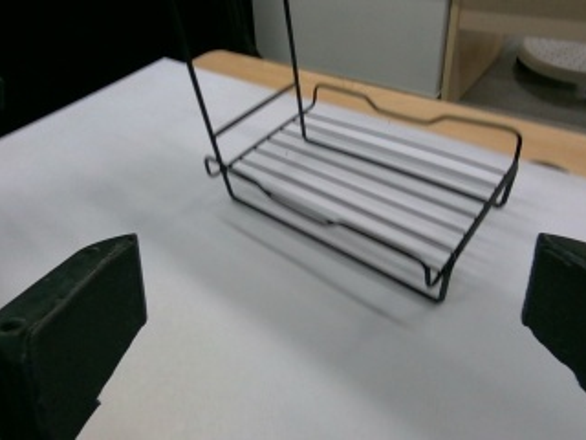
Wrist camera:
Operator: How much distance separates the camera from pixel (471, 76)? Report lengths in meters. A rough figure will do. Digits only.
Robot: 1.60
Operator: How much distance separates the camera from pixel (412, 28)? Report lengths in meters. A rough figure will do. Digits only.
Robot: 1.35
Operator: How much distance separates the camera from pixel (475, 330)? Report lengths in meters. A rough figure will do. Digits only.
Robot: 0.24
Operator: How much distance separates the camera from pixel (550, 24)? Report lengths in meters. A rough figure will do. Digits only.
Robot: 1.15
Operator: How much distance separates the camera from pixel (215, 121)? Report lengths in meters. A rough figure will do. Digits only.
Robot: 0.47
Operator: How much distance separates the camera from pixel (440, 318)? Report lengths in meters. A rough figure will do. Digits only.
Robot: 0.25
